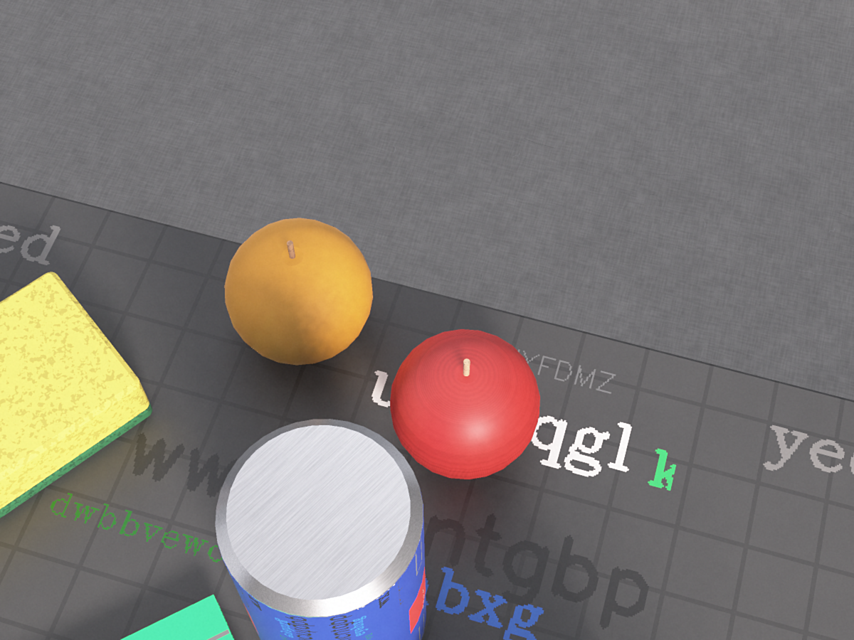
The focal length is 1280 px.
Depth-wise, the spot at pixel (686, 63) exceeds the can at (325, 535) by 123 cm.
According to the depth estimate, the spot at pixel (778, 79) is 162 cm from the camera.
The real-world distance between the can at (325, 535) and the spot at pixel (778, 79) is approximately 136 cm.
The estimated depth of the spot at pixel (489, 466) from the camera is 51 cm.
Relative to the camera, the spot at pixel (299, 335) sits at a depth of 52 cm.
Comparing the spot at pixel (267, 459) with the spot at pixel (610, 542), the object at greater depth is the spot at pixel (610, 542).
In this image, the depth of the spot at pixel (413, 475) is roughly 41 cm.
